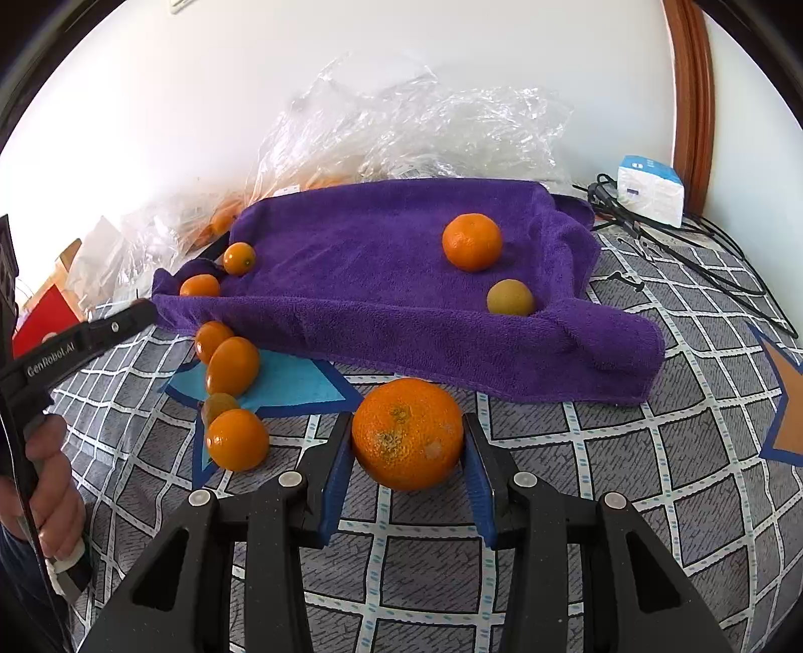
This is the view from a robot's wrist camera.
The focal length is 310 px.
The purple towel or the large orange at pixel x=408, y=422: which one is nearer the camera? The large orange
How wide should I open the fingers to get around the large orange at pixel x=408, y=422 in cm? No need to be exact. ~4 centimetres
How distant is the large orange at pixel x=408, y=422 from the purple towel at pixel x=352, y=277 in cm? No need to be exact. ~16 centimetres
